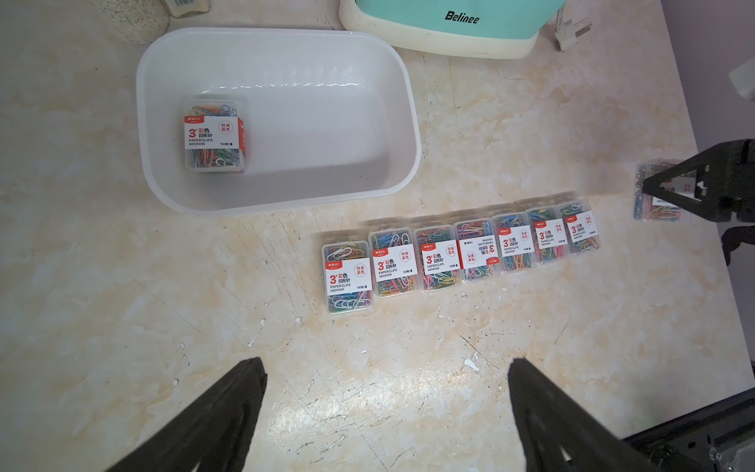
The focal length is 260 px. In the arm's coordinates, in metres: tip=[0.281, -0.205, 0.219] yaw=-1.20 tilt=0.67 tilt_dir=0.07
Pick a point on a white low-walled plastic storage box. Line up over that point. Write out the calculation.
White low-walled plastic storage box: at (321, 87)
Spot straight below the gripper: (339, 311)
Offset right in the picture ≈ -0.026 m
Offset up in the picture ≈ 0.242 m
Picture right, in the arm's axes = (cos(yaw), sin(yaw)) = (cos(-1.20), sin(-1.20)) = (0.362, -0.932)
Picture up, in the arm's axes = (-sin(yaw), cos(yaw)) = (0.932, 0.362)
Move = offset right × picture right + offset up × picture up = -0.026 × (0.362, -0.932) + 0.242 × (0.932, 0.362) = (0.216, 0.112) m
Target = tip + move = (0.281, -0.205) + (0.216, 0.112) = (0.497, -0.093) m
Length of the move = √(0.216² + 0.112²) = 0.243 m
Lined up already (within 0.02 m)? 0.243 ≥ 0.02, so no
